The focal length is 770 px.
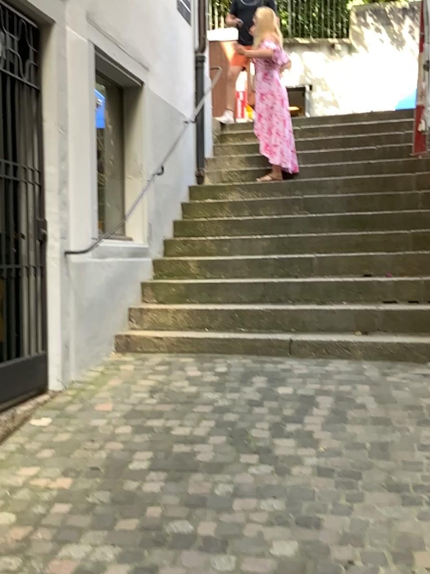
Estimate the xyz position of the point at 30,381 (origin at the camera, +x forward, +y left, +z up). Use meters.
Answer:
(4.21, 1.01, -0.52)

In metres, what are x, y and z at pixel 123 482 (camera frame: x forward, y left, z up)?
(3.20, 0.38, -0.81)

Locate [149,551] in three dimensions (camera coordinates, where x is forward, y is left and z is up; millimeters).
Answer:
(2644, 223, -899)

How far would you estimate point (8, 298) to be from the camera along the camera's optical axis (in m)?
3.99

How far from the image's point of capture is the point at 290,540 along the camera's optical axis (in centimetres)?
267

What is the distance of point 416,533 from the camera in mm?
2666

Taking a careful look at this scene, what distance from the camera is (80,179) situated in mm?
4779

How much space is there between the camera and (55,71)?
439cm

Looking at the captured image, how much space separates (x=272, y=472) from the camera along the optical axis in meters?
3.22

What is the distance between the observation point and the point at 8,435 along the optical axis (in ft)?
12.5

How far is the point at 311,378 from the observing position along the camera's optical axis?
4.43 meters

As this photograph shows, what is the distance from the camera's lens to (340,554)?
2561 mm
